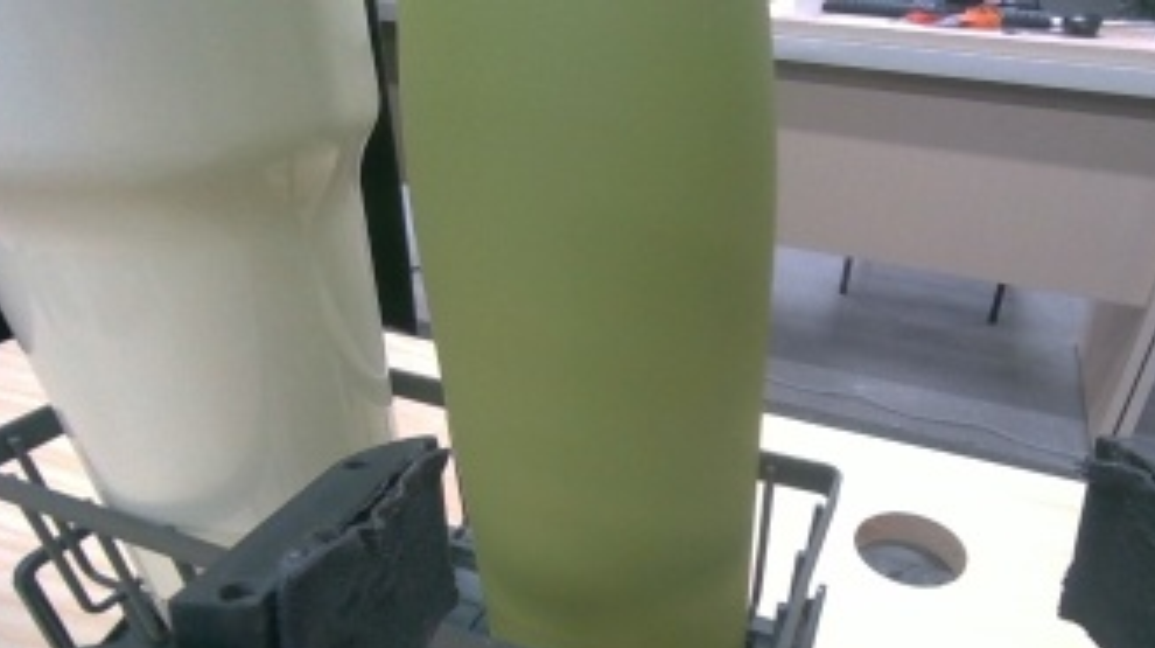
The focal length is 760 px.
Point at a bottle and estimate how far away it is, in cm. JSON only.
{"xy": [596, 352], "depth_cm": 13.1}
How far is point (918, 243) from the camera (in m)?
1.45
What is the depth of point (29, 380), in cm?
42.9
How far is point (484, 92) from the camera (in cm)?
11.3
